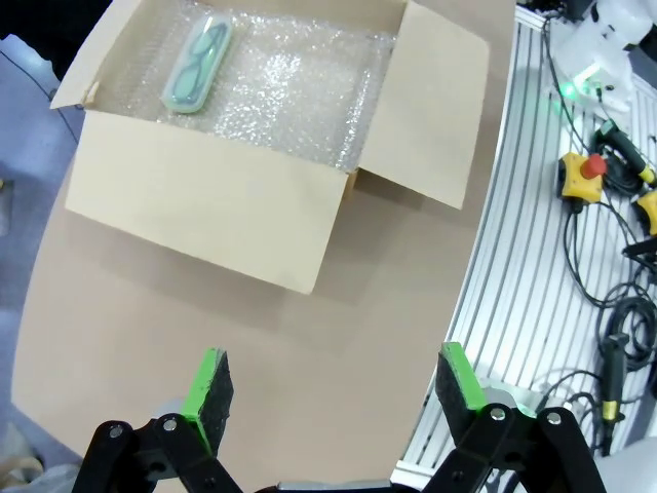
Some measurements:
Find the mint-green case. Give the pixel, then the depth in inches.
(198,65), 17.8 in

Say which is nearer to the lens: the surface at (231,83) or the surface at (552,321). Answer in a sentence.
Between the surface at (231,83) and the surface at (552,321), the one that comes first in depth is the surface at (231,83).

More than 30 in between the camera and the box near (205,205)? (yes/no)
No.

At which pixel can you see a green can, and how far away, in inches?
I don't see a green can.

